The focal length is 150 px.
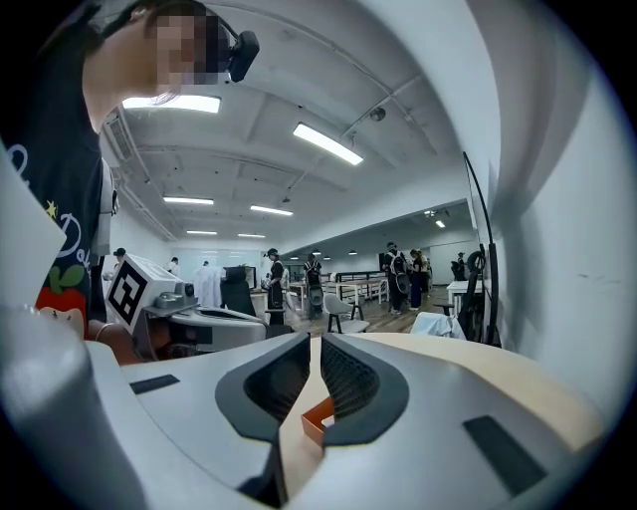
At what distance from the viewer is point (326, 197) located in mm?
4665

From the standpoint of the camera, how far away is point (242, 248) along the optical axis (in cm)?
509.1

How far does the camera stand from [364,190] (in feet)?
11.536

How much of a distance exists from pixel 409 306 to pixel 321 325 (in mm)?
2490

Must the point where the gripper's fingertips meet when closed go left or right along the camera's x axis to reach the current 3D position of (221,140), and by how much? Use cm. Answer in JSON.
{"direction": "left", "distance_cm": 167.4}

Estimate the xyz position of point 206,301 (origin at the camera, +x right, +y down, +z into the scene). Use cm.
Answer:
(-109.6, 43.7, 127.9)

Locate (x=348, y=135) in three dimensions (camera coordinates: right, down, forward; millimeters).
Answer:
(520, -1936, 1980)

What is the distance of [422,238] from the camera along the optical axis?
4516 millimetres

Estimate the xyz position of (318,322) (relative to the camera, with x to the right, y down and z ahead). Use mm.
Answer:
(64, 1454, 3227)

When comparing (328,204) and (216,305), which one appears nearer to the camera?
(216,305)

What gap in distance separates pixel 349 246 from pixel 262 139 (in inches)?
157.73

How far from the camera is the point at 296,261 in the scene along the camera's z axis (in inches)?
203.39

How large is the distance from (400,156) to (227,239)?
18.851ft

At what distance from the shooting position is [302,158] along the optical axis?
2752mm

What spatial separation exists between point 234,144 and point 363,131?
2.261 meters

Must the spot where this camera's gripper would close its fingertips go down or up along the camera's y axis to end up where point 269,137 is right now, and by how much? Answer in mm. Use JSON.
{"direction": "up", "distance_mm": 2141}

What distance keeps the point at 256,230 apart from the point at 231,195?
4.976 ft

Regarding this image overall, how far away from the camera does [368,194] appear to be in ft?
11.268

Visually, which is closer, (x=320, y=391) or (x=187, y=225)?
(x=320, y=391)

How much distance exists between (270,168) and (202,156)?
1539 millimetres

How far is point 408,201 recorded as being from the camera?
103.67 inches

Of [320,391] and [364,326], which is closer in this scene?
[320,391]

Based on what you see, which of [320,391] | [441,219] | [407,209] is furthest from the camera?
[441,219]

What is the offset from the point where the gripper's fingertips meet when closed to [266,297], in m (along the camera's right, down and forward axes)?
(-0.930, 0.693, 2.591)

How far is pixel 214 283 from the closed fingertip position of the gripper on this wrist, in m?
1.610

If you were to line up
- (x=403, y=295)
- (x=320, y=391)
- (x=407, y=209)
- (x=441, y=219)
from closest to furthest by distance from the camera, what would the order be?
(x=320, y=391) → (x=407, y=209) → (x=403, y=295) → (x=441, y=219)

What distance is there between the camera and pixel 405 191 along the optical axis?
8.771 ft
